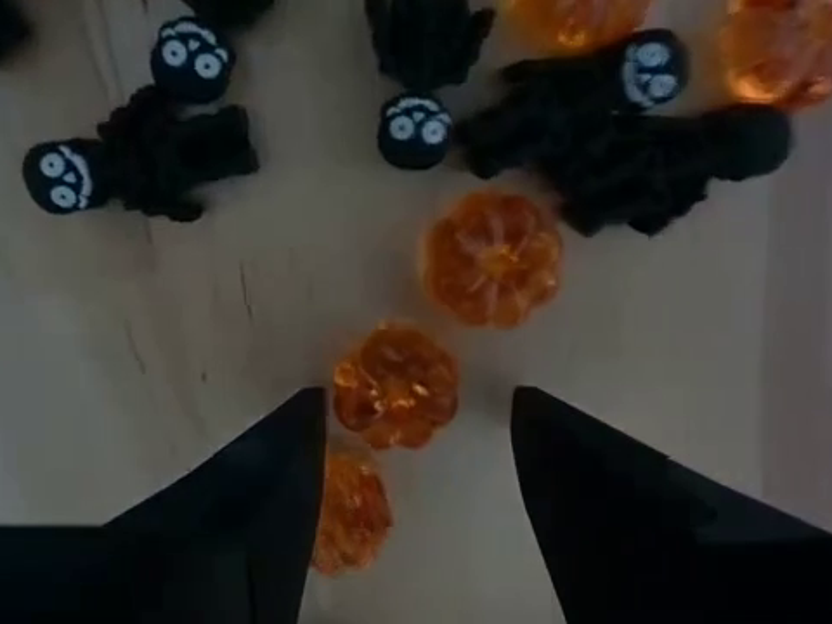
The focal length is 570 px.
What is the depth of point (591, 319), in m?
0.104
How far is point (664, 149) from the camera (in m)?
0.086
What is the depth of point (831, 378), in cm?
10.9
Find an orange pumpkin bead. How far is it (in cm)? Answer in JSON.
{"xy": [571, 26], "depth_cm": 8.3}
